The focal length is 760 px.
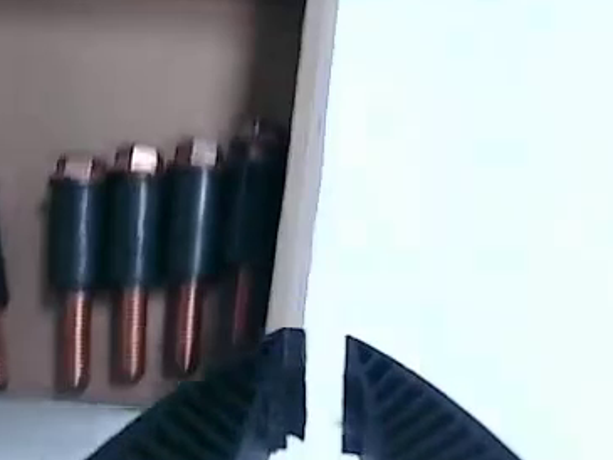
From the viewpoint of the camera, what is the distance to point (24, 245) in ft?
0.837

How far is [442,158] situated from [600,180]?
0.165ft

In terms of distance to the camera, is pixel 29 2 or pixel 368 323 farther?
pixel 29 2

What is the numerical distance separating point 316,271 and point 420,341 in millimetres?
40

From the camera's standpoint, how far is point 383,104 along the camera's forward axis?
0.829ft

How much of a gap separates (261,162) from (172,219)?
0.110ft

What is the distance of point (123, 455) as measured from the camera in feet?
0.331

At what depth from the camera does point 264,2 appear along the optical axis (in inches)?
10.40

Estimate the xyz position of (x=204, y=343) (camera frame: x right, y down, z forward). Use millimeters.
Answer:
(-32, 36, 241)

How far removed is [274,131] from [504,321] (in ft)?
0.312

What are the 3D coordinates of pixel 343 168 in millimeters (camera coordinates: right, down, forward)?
(12, -20, 250)

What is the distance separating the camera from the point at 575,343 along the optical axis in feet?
0.756

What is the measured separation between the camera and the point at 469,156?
0.246m

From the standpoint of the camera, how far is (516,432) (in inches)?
8.93

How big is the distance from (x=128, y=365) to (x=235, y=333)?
0.036m

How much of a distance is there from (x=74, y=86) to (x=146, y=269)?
0.072m

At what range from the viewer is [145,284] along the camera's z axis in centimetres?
24.0

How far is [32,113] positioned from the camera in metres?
0.263

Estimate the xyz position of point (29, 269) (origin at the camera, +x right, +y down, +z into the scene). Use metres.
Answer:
(-0.091, 0.013, 0.253)
